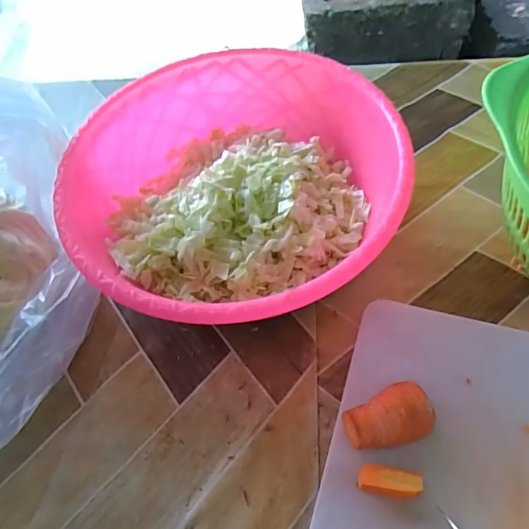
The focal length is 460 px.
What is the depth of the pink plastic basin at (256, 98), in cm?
35.5
